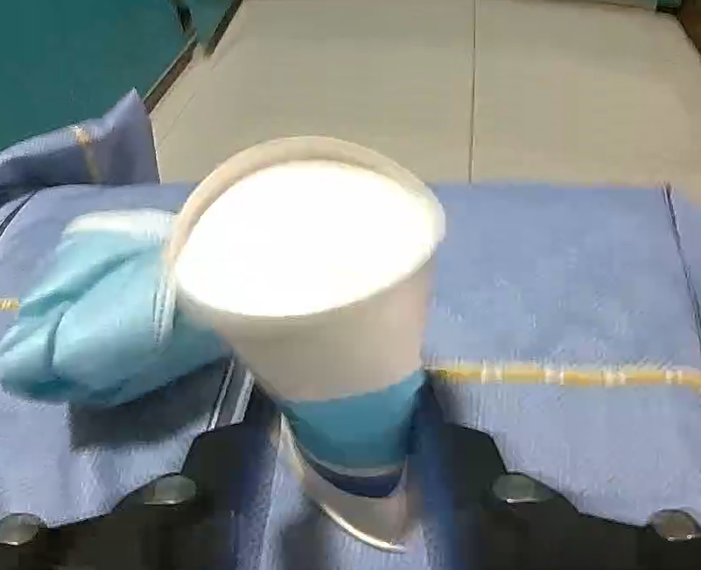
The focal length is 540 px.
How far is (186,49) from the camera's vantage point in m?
1.163

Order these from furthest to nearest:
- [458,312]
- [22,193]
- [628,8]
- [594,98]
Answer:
[628,8] → [594,98] → [22,193] → [458,312]

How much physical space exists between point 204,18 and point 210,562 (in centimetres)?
135.7

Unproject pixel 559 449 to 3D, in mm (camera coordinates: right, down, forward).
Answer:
(61, 49, 145)

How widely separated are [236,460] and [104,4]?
3.388 ft

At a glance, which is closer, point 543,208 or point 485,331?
point 485,331

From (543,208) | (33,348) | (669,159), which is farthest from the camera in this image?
(669,159)

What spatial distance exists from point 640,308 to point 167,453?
166mm

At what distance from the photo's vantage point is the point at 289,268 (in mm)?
92

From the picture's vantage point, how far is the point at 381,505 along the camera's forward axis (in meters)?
0.126

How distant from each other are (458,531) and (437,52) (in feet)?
3.922

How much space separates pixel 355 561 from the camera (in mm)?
136

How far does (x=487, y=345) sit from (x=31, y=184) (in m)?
0.265

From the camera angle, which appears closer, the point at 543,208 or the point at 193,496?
the point at 193,496

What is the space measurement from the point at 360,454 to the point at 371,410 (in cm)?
1.4

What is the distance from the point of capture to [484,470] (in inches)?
3.41

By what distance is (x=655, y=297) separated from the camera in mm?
169

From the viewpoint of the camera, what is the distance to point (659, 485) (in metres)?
0.131

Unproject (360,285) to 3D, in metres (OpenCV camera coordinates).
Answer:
(0.002, 0.000, 0.087)

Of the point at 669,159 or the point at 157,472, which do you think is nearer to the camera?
the point at 157,472

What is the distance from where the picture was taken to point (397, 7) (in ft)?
4.207

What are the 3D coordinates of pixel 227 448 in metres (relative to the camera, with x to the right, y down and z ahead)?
(-0.022, 0.030, 0.093)

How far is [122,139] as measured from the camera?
0.306m
